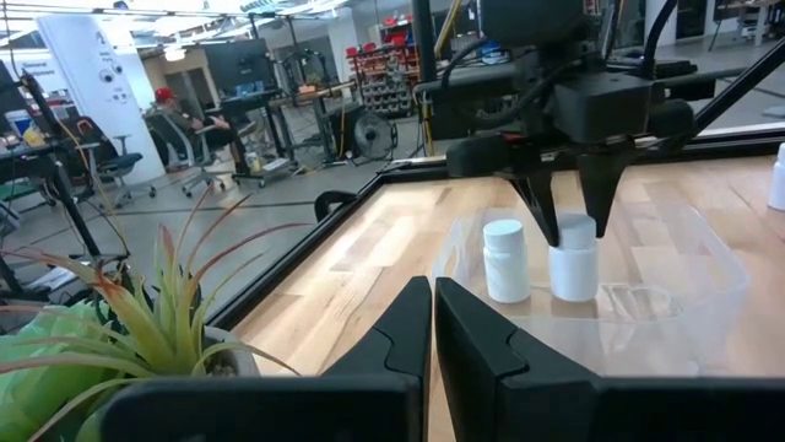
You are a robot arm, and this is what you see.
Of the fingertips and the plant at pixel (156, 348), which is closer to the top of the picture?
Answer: The fingertips are nearer the top of the picture than the plant at pixel (156, 348).
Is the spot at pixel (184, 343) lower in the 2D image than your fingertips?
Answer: Yes.
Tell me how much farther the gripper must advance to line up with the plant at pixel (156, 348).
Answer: 2 centimeters in the pointing direction.
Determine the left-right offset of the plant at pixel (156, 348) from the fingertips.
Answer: 10 centimeters left or so.
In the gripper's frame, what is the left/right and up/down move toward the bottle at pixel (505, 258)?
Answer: Go 9 centimeters right and 9 centimeters down.
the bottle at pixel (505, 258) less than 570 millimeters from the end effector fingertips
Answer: yes
